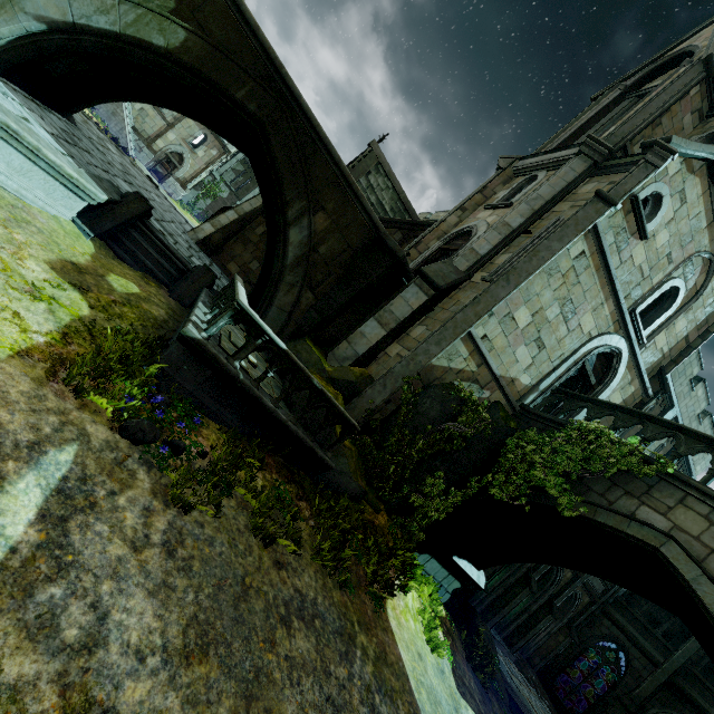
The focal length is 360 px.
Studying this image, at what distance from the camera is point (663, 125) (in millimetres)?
12617

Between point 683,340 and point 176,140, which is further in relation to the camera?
point 176,140

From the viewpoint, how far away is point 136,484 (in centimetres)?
418

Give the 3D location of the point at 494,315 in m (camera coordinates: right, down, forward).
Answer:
(3.75, -1.14, 9.73)

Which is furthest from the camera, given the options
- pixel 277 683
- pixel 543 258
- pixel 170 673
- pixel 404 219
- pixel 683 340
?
pixel 404 219

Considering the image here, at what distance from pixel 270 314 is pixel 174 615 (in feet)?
25.1

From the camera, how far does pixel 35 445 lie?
348 cm

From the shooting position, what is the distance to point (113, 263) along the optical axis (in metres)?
7.81

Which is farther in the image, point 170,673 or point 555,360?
point 555,360

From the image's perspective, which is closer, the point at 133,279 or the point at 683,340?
the point at 133,279

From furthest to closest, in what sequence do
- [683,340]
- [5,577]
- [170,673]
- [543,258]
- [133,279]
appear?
[683,340] → [543,258] → [133,279] → [170,673] → [5,577]

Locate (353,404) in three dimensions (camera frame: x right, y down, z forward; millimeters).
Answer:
(-102, 1242, 9352)

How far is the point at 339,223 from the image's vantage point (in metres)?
10.1

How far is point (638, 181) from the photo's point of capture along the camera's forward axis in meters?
9.91

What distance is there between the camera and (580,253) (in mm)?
9977

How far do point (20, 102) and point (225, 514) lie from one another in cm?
918

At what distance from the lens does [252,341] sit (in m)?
6.47

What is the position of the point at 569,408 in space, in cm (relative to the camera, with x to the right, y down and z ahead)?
(615, 150, 1033)

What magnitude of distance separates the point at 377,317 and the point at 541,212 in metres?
6.47

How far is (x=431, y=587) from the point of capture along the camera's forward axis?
33.1ft

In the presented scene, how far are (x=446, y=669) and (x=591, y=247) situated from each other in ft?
38.1

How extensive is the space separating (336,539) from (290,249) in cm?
719

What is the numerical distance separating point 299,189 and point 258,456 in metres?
6.81
